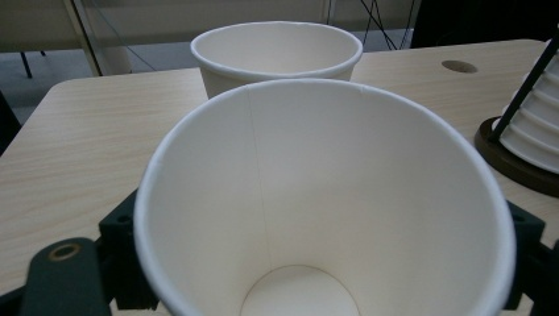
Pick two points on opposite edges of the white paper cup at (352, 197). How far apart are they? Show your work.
Physical span ≈ 8.1 cm
Endpoints: (137, 197), (502, 197)
Span in the image = 502 - 137 = 365 px
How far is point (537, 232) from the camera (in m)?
0.066
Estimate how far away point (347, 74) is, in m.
0.134
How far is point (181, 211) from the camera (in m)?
0.079
